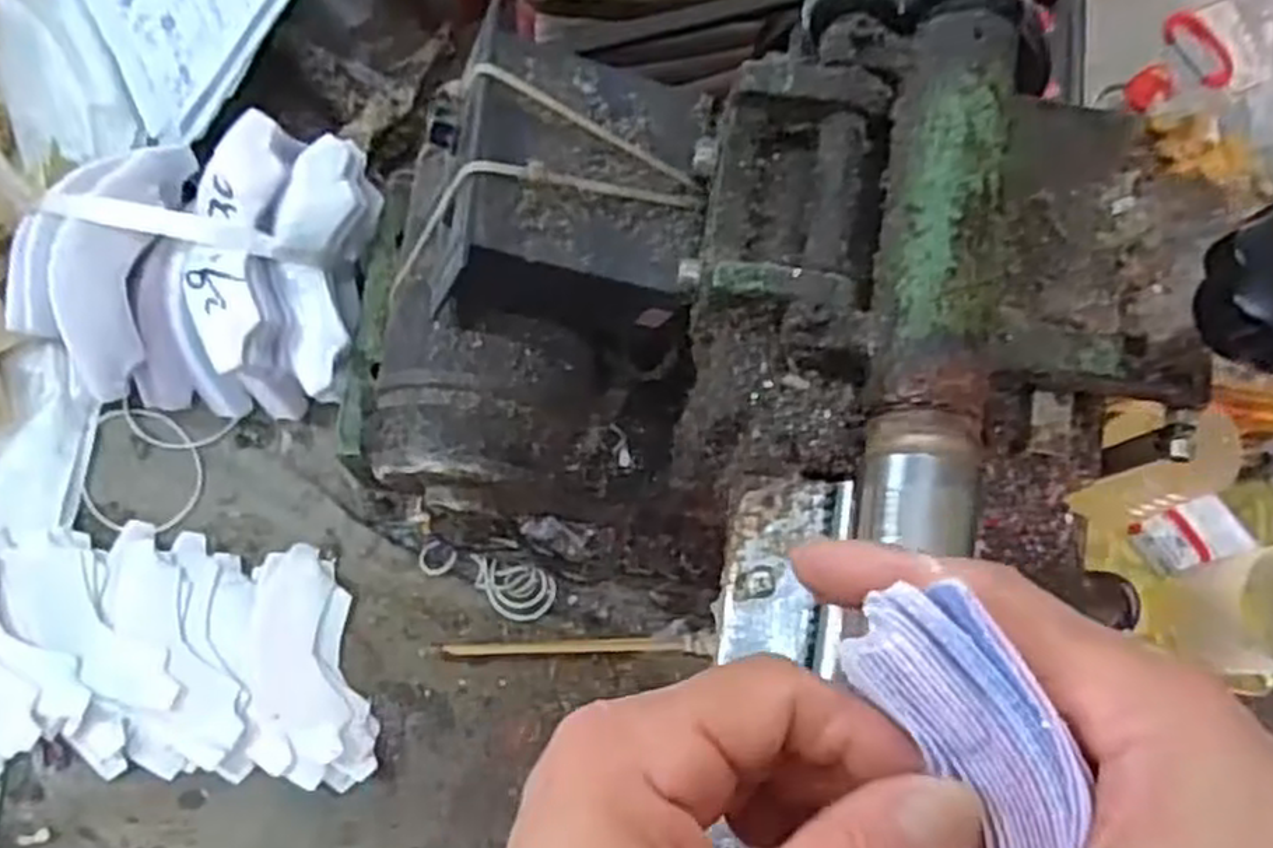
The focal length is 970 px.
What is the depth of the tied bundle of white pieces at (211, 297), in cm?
49.3
